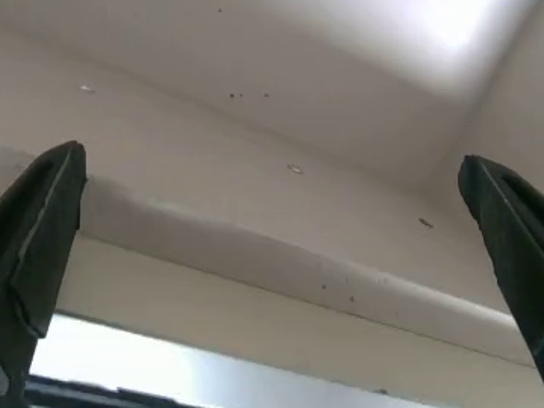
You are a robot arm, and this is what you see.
(1) Need depth of pixel 466,120 from the camera.
Solution: I'd say 0.300 m.
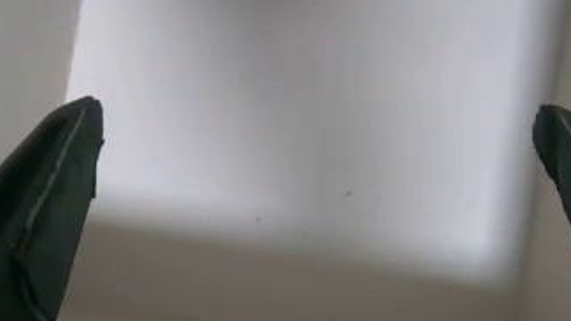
(2) Need depth of pixel 550,281 from the camera.
Solution: I'd say 0.350 m.
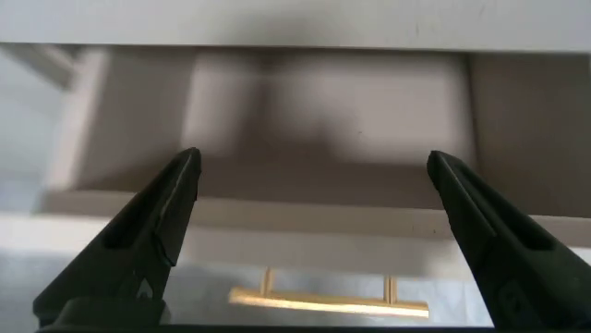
(3) Need depth of pixel 251,317 from the camera.
Solution: I'd say 0.614 m.
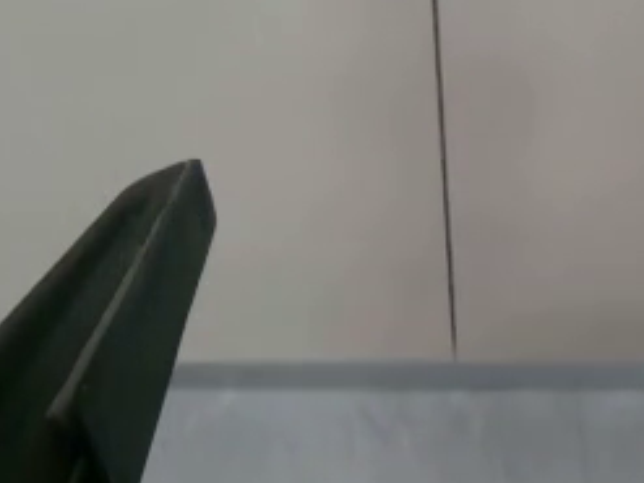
(4) Need depth of pixel 241,84 from the camera.
Solution: I'd say 0.544 m.
